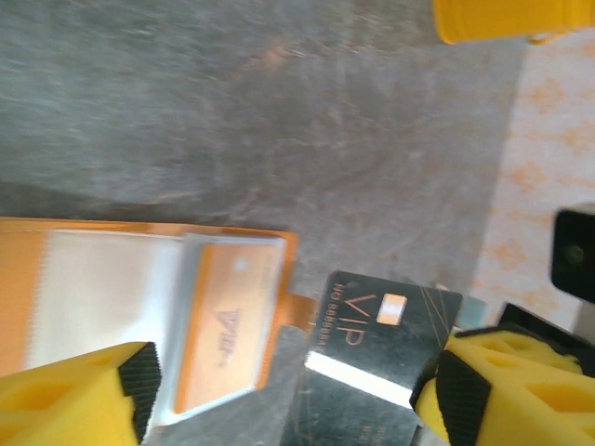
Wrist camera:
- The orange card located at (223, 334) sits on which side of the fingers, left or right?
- left
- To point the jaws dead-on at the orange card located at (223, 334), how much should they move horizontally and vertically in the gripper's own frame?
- 39 mm to the left, 63 mm down
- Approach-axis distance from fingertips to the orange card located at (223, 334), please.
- 77 mm
